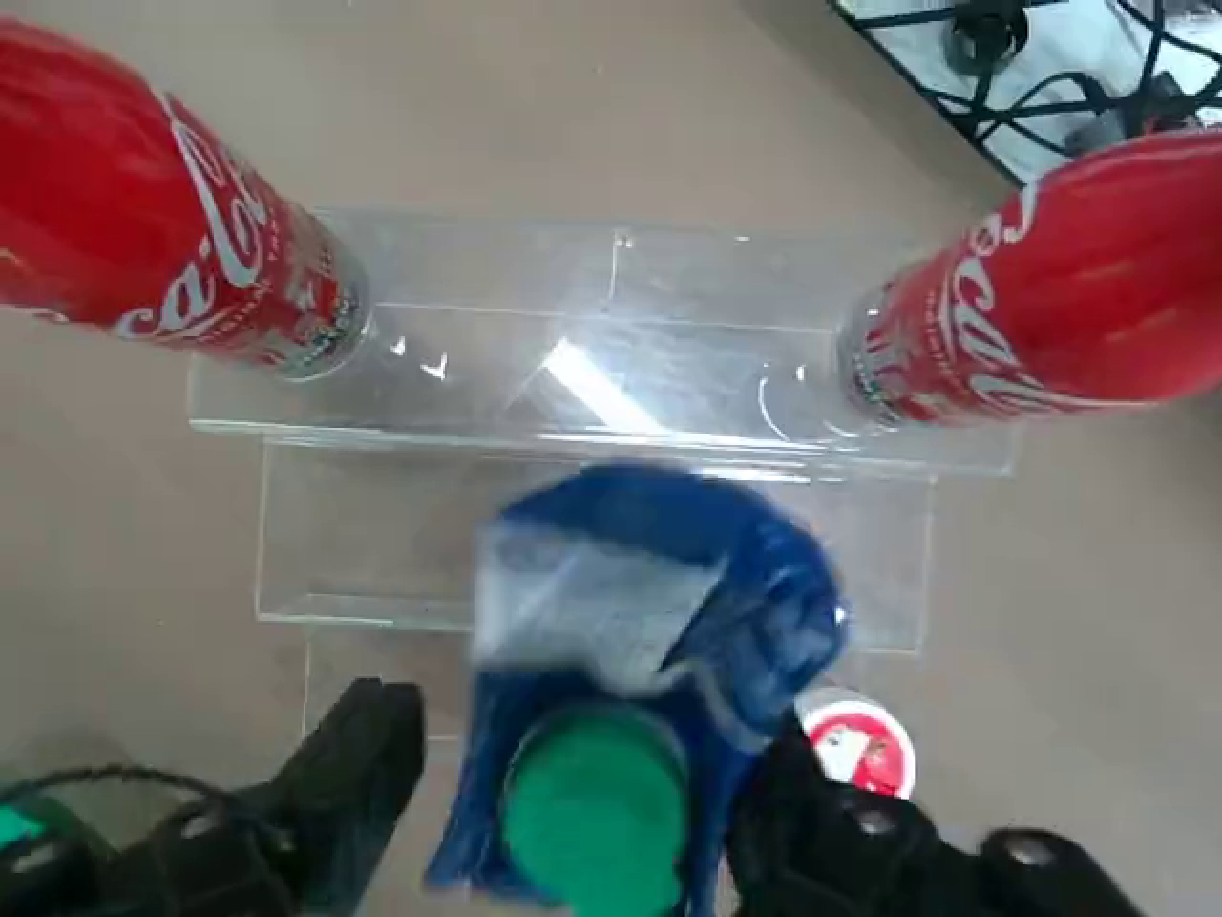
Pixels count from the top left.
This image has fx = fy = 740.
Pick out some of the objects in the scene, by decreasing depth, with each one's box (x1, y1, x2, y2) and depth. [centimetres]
1. white and red round container: [794, 686, 916, 799], 29.4 cm
2. clear acrylic display stand: [189, 210, 1018, 726], 24.6 cm
3. red Coca-Cola bottle: [0, 17, 367, 376], 12.8 cm
4. red Coca-Cola bottle: [838, 130, 1222, 426], 12.6 cm

